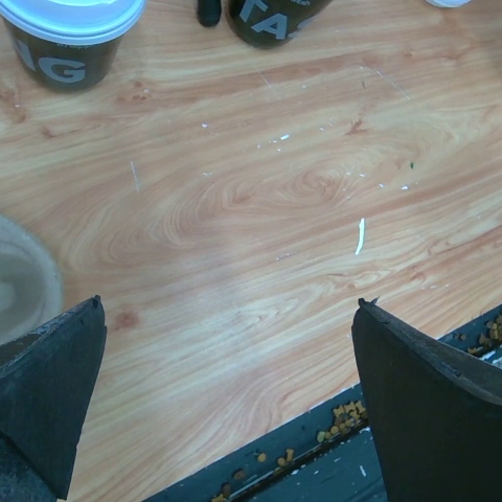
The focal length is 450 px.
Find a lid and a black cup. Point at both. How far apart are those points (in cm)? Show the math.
Lid: pixel (69, 21), depth ≈ 23.2 cm
Black cup: pixel (69, 67), depth ≈ 27.7 cm
Offset across the image ≈ 1.7 cm
Depth offset = 27.7 - 23.2 = 4.5 cm
Distance = √(offset across the image² + depth offset²) = √(1.7² + 4.5²) = 4.8 cm
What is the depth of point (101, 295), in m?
0.310
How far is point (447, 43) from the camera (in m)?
0.468
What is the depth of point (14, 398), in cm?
8.5
